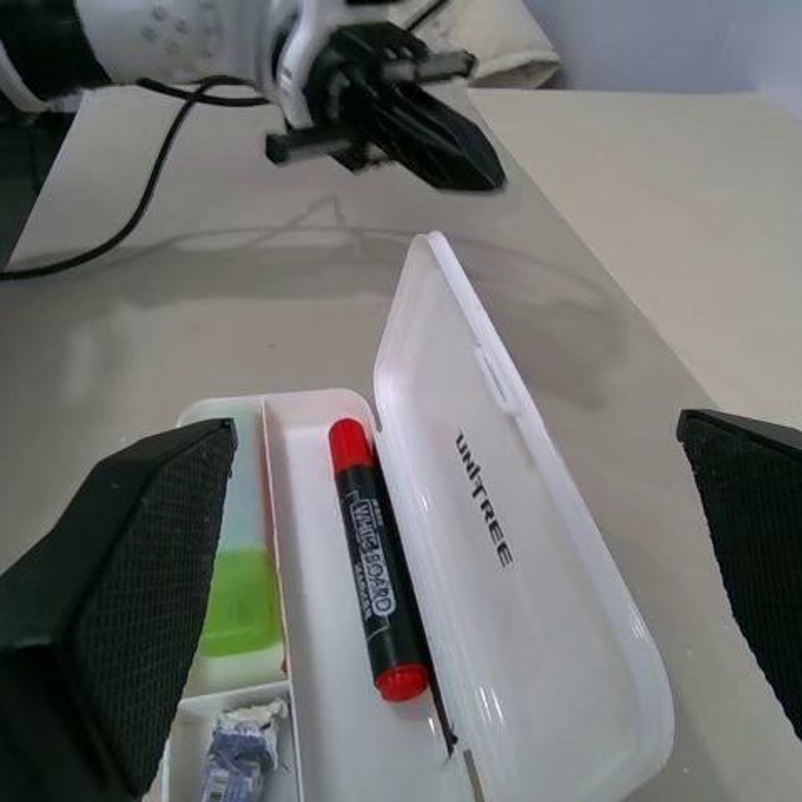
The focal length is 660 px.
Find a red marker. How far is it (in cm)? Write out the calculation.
Position in the image: (368, 553)
Opposite edges: (353, 565), (397, 555)
Apparent size = √((397 - 353)² + (565 - 555)²) = 45 px
Real size ≈ 1.7 cm
Depth = focal length × real size / apparent size = 660 × 1.7 / 45 = 24.9 cm
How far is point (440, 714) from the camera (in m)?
0.217
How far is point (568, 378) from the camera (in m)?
0.362
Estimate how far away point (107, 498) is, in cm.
6.9
